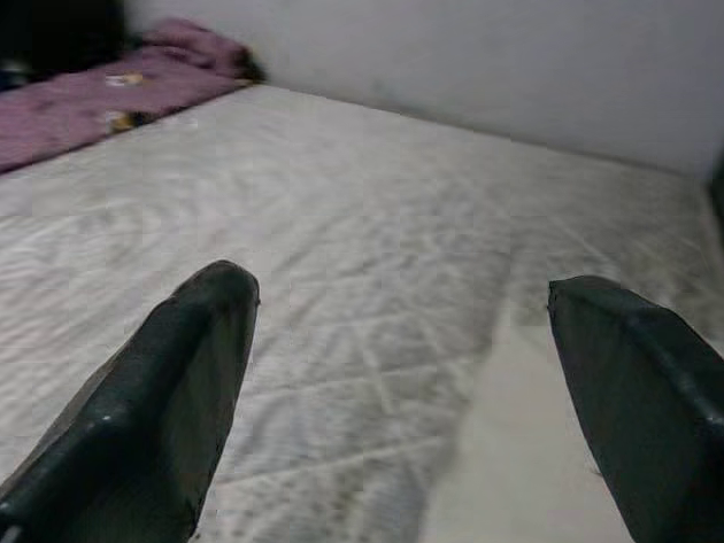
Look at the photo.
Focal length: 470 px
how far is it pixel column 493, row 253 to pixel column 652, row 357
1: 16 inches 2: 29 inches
2
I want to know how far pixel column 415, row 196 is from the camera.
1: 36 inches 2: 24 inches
1
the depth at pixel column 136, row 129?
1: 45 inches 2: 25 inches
1
